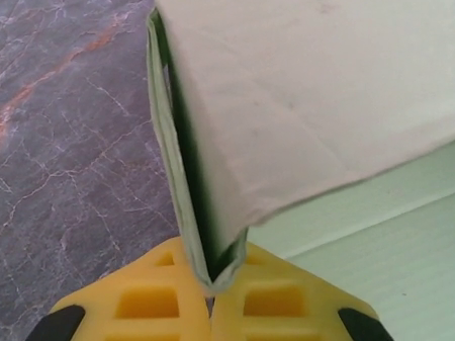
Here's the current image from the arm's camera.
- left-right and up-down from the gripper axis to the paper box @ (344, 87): 24 mm to the right, 45 mm up
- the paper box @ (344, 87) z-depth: 73 mm
